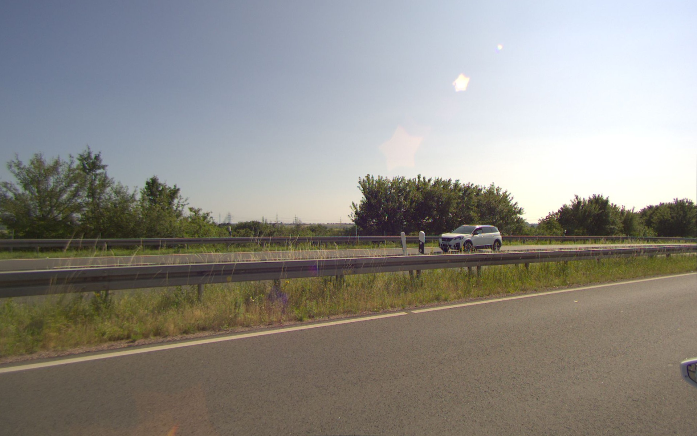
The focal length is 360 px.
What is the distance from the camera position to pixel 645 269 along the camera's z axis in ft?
39.8

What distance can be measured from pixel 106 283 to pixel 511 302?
6.67 m

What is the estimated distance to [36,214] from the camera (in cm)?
1864

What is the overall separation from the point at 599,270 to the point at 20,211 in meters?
26.3

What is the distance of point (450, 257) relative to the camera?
829cm

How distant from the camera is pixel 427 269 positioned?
8687mm

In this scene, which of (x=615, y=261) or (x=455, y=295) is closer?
(x=455, y=295)

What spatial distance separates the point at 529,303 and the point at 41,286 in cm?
767

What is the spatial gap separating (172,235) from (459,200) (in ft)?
81.0

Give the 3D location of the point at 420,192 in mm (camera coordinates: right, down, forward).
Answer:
(6382, -2516, 32797)

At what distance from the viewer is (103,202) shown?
764 inches

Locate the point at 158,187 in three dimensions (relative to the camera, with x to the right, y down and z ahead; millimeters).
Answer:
(-11947, -1979, 22173)

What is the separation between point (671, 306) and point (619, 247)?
669cm

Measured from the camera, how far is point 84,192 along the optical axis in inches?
769

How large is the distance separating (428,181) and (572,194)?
946 inches

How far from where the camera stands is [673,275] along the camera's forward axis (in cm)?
1057

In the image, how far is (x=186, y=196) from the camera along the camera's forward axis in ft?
74.9

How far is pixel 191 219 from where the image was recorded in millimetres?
23366

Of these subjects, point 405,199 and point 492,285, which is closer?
point 492,285

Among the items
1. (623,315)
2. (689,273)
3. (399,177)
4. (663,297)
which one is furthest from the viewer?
(399,177)

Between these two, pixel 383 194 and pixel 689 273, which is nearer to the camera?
pixel 689 273

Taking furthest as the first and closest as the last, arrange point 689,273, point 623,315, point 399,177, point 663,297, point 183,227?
point 399,177 → point 183,227 → point 689,273 → point 663,297 → point 623,315

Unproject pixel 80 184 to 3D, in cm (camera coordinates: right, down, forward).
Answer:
(-1420, -182, 1871)
